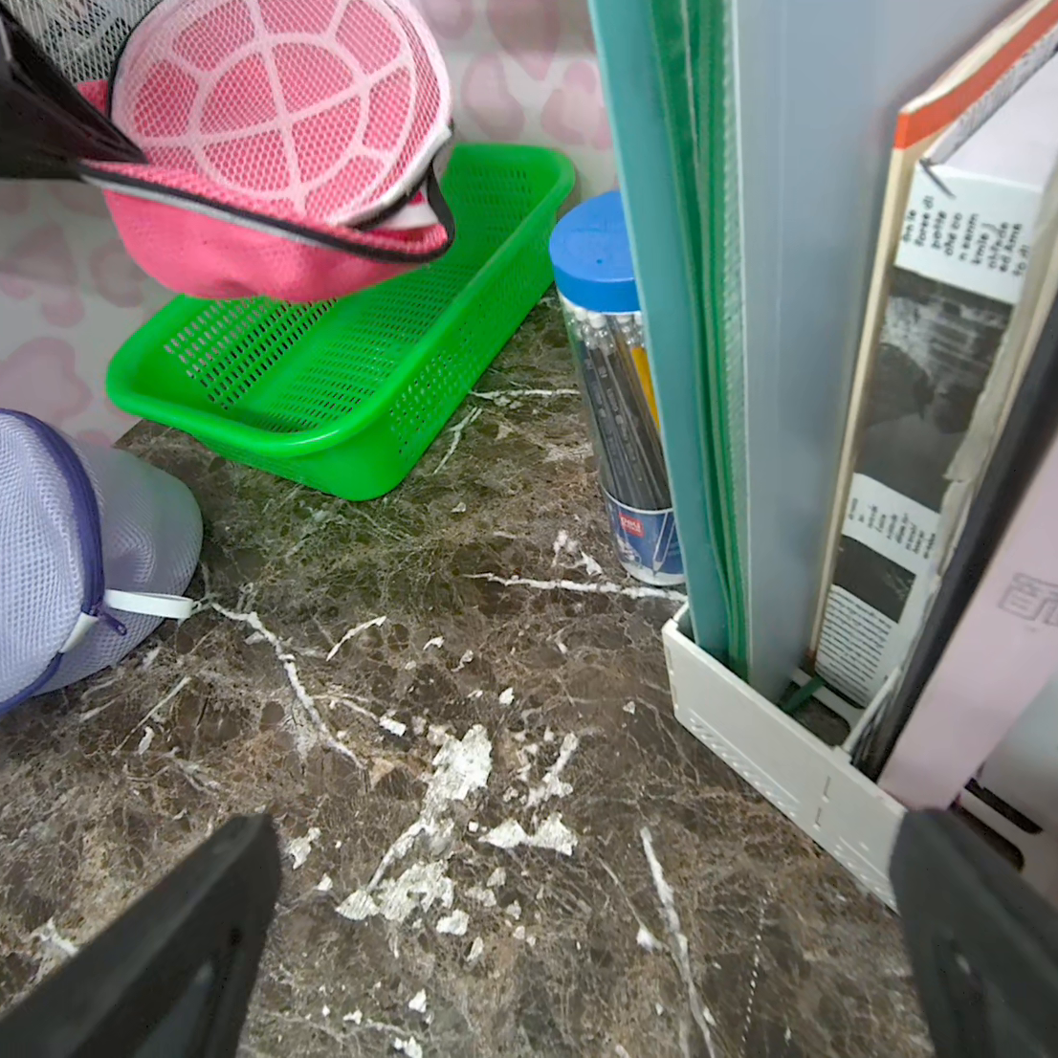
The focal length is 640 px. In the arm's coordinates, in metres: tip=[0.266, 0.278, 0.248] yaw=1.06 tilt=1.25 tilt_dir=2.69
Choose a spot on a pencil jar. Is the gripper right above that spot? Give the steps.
Pencil jar: at (592, 258)
Spot straight below the gripper: (688, 1055)
Gap right in the picture ≈ 0.000 m
Gap up in the picture ≈ 0.212 m
Picture right, in the arm's axes = (cos(yaw), sin(yaw)) = (cos(1.06), sin(1.06)) = (0.489, 0.872)
Picture up, in the arm's axes = (-sin(yaw), cos(yaw)) = (-0.872, 0.489)
Move = gap right × picture right + gap up × picture up = 0.000 × (0.489, 0.872) + 0.212 × (-0.872, 0.489) = (-0.185, 0.104) m
Target = tip + move = (0.266, 0.278) + (-0.185, 0.104) = (0.081, 0.382) m
Distance to move = √((-0.185)² + 0.104²) = 0.212 m
Lined up (within 0.02 m)? 0.212 ≥ 0.02, so no
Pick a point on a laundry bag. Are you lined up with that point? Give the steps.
Laundry bag: at (37, 562)
Spot straight below the gripper: (688, 1055)
Gap right in the picture ≈ -0.345 m
Gap up in the picture ≈ 0.201 m
Picture right, in the arm's axes = (cos(yaw), sin(yaw)) = (cos(1.06), sin(1.06)) = (0.489, 0.872)
Picture up, in the arm's axes = (-sin(yaw), cos(yaw)) = (-0.872, 0.489)
Move = gap right × picture right + gap up × picture up = -0.345 × (0.489, 0.872) + 0.201 × (-0.872, 0.489) = (-0.344, -0.203) m
Target = tip + move = (0.266, 0.278) + (-0.344, -0.203) = (-0.078, 0.075) m
Distance to move = √((-0.344)² + (-0.203)²) = 0.399 m
Lined up (within 0.02 m)? 0.399 ≥ 0.02, so no
